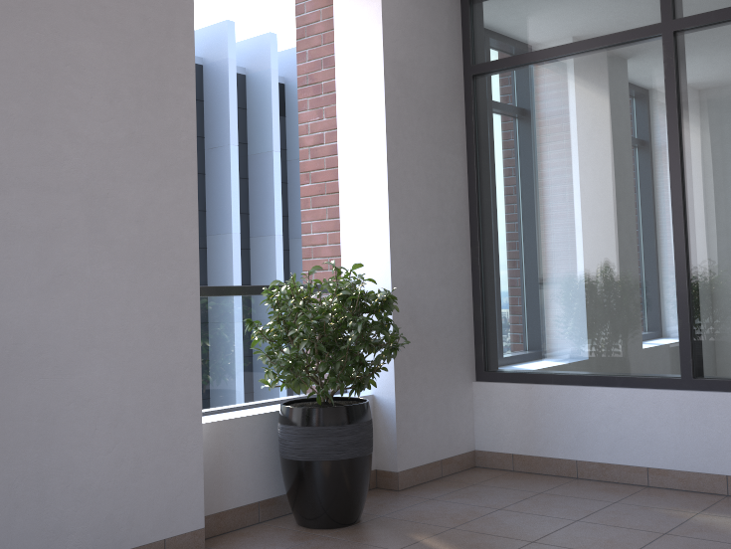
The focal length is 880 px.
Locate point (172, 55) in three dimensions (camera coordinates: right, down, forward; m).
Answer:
(-0.80, -0.92, 3.65)

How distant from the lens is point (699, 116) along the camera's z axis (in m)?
4.46

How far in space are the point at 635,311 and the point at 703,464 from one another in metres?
0.84

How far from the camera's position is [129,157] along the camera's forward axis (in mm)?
3473

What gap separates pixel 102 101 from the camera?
11.1 feet

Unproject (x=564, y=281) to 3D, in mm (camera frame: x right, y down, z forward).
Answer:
(1119, 41, 4957)

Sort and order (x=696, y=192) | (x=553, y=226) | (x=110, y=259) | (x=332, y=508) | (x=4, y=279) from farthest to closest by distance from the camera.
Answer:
(x=553, y=226) → (x=696, y=192) → (x=332, y=508) → (x=110, y=259) → (x=4, y=279)

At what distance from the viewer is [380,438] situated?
188 inches

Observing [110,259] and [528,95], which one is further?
[528,95]

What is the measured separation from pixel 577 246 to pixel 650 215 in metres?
0.45

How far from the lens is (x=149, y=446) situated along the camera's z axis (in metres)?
3.50

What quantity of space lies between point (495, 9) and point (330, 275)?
6.20 ft

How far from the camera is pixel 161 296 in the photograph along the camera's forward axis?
357cm

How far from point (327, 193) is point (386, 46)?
2.90ft

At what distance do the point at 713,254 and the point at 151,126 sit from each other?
280 centimetres

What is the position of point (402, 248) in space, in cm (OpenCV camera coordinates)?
(20, -14, 481)

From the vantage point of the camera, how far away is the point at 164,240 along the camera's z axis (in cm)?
359

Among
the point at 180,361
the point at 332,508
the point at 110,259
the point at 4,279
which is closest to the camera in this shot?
the point at 4,279

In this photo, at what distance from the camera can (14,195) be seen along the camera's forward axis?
3.10 metres

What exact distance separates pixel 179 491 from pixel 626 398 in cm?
238

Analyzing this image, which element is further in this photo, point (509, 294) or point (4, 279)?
point (509, 294)

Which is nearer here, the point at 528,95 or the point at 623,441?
the point at 623,441

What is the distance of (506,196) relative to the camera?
519cm
